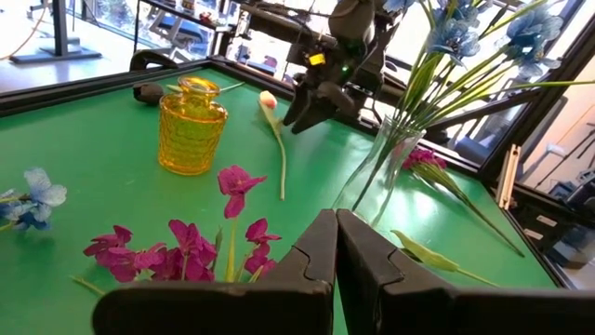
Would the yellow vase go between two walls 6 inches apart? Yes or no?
Yes
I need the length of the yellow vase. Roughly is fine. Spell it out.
Four inches
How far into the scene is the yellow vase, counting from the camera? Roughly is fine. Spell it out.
Thirteen inches
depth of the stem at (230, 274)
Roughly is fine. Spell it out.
Ten inches
